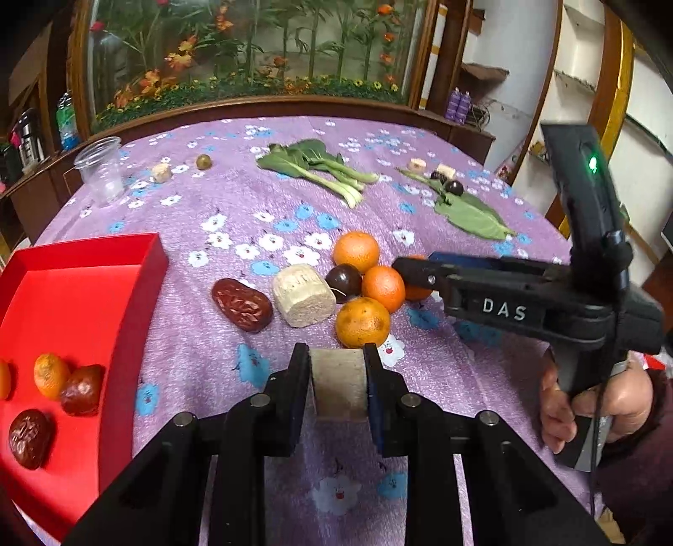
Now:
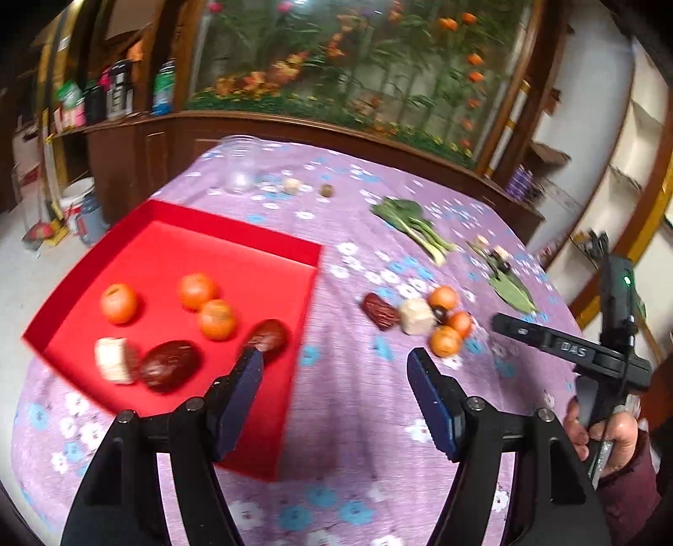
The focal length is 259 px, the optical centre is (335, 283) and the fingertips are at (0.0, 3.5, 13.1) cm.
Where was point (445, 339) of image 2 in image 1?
[357, 320]
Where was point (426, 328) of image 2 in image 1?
[321, 310]
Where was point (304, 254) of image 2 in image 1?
[135, 253]
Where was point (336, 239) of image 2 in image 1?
[203, 215]
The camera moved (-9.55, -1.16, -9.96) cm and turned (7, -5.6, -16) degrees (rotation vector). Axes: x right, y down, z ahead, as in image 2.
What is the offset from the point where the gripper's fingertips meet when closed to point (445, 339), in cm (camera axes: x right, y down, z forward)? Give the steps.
Same point in image 1: (357, 320)
Lens distortion: too large to triangulate
Depth by eye ≈ 23.9 cm
Right of the camera ≈ 11.0 cm
Down from the camera ≈ 5.7 cm
From the fingertips = (right, down, depth) − fingertips = (11.0, 5.7, 23.9) − (0.0, 3.5, 13.1) = (11.0, 2.2, 10.8) cm
Between the fingers? no
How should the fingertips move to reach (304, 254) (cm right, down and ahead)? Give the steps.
Same point in image 1: (135, 253)
Lens distortion: too large to triangulate
Depth by eye ≈ 28.7 cm
Right of the camera = (x − centre x) × depth ÷ focal length = (304 − 335) × 28.7 ÷ 259 = -3.4 cm
Down from the camera = (y − centre y) × depth ÷ focal length = (254 − 283) × 28.7 ÷ 259 = -3.2 cm
From the fingertips = (right, down, depth) − fingertips = (-3.4, -3.2, 28.7) − (0.0, 3.5, 13.1) = (-3.4, -6.7, 15.6) cm
Between the fingers? no
